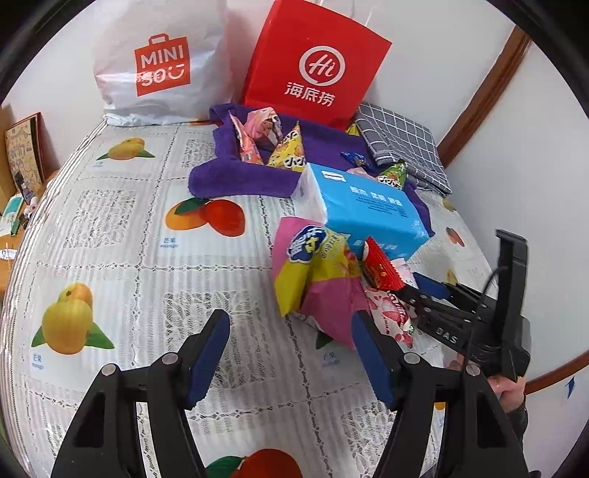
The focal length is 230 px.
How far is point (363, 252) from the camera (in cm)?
21.6
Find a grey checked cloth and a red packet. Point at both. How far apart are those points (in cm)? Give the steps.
Grey checked cloth: at (395, 138), depth: about 47.3 cm
Red packet: at (381, 271), depth: about 19.8 cm
Offset across the image: about 36.0 cm
Depth offset = 47.3 - 19.8 = 27.5 cm
Total distance = sqrt(offset across the image^2 + depth offset^2) = sqrt(36.0^2 + 27.5^2) = 45.3 cm
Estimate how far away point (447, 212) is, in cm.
47.5
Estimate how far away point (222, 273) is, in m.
0.187
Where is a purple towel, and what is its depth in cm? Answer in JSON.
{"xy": [225, 175], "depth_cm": 22.2}
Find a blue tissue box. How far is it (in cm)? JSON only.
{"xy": [359, 208], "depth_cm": 20.8}
